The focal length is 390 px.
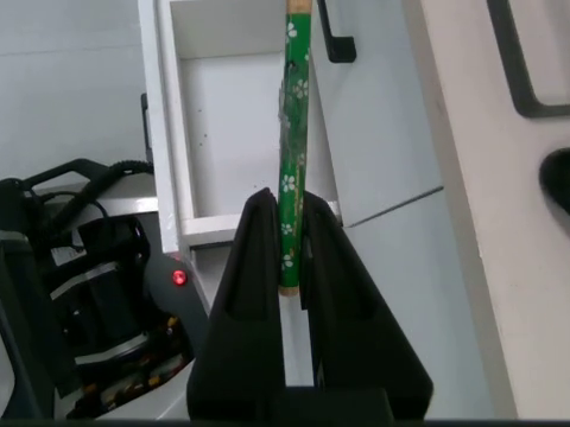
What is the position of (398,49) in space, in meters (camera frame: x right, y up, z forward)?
(0.078, 0.114, 0.273)

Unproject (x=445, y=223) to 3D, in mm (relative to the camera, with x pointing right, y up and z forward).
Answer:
(96, -6, 240)

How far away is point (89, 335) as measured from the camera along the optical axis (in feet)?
2.21

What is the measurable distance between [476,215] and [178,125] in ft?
1.22

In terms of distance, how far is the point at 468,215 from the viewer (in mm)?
200

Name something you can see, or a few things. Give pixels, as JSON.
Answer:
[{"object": "wire rack", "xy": [564, 71]}, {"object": "chopstick", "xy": [295, 107]}]

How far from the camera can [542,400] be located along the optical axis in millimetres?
188

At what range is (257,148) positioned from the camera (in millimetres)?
617

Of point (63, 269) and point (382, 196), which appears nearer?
point (382, 196)

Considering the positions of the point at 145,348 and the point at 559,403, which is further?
the point at 145,348

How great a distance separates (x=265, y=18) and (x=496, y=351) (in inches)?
20.70

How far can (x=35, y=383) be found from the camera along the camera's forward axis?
253 millimetres

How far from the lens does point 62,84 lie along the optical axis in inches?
36.57

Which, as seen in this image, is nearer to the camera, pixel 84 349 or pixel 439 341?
pixel 439 341

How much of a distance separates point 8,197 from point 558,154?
73.5cm

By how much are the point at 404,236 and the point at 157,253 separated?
50.5cm

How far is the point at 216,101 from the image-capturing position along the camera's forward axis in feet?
2.04

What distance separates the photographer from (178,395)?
2.117 feet
